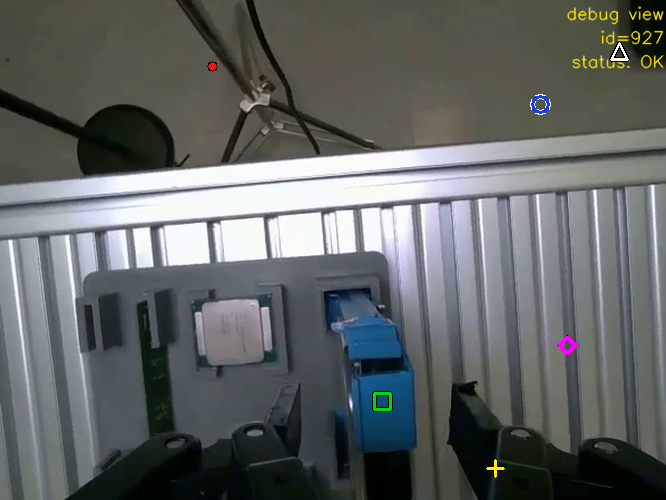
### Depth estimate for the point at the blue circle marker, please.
approximately 111.3 cm

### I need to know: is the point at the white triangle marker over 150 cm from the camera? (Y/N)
N

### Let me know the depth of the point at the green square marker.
approximately 14.3 cm

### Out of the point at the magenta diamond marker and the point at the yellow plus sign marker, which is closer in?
the point at the yellow plus sign marker

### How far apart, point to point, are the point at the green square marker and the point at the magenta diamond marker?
approximately 21.7 cm

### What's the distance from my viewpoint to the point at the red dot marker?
approximately 112.0 cm

